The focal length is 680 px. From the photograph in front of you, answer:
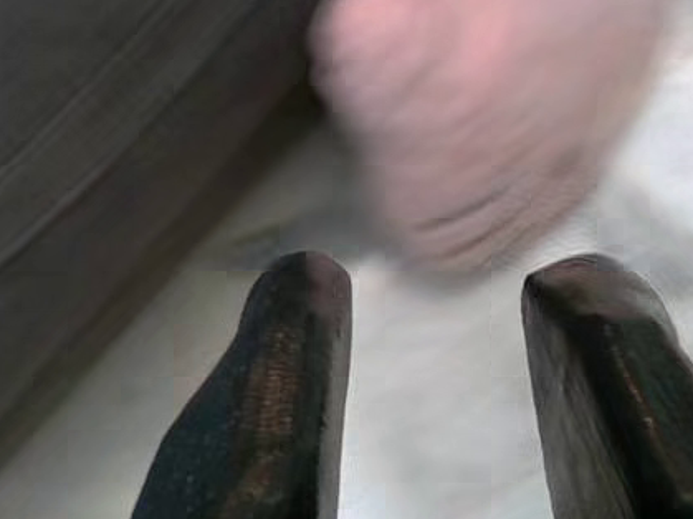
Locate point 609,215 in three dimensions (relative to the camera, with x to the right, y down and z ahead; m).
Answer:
(0.276, -0.046, 0.689)

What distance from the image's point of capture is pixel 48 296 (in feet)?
1.344

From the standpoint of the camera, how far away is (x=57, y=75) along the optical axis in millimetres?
343

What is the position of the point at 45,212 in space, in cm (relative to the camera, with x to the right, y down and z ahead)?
(-16.1, -2.6, 36.9)

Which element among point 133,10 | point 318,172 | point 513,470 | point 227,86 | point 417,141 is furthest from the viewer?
point 318,172

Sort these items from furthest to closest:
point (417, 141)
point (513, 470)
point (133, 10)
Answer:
1. point (513, 470)
2. point (417, 141)
3. point (133, 10)

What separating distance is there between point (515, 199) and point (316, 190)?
0.916 feet

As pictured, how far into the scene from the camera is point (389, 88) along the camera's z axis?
440 mm

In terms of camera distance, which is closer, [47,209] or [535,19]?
[47,209]

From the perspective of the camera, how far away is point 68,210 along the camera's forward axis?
378 millimetres

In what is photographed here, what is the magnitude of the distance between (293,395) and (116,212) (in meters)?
0.366

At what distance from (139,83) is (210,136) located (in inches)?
2.62

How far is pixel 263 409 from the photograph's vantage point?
63mm

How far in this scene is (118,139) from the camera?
0.374 metres

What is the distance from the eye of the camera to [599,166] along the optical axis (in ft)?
2.055

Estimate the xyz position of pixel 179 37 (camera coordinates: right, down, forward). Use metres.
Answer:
(-0.090, -0.121, 0.366)

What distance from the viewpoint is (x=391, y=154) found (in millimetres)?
498

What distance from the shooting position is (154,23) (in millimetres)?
356

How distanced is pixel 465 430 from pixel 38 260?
1.416ft

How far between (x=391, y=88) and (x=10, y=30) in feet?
0.723

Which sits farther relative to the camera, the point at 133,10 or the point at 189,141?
the point at 189,141

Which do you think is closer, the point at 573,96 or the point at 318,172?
the point at 573,96

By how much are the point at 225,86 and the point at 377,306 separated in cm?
35.5
